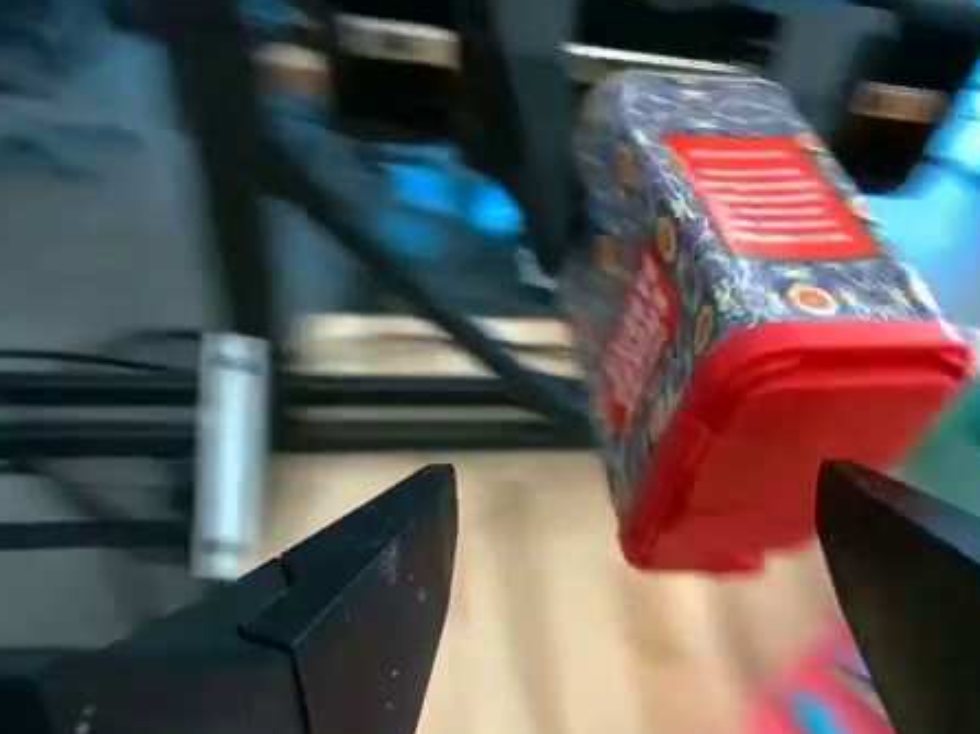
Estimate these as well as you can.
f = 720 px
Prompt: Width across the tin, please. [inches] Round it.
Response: 2 inches

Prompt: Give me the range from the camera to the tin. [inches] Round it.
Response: 4 inches

